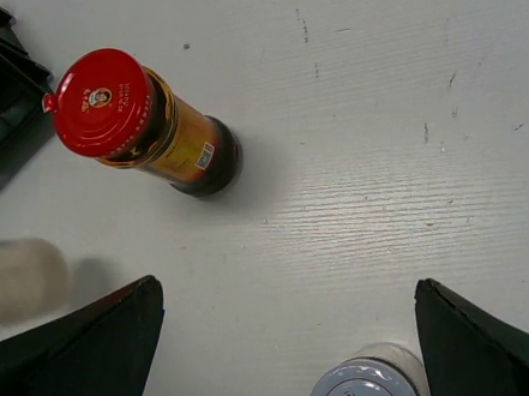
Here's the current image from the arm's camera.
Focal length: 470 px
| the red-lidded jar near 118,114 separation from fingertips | 0.176 m |
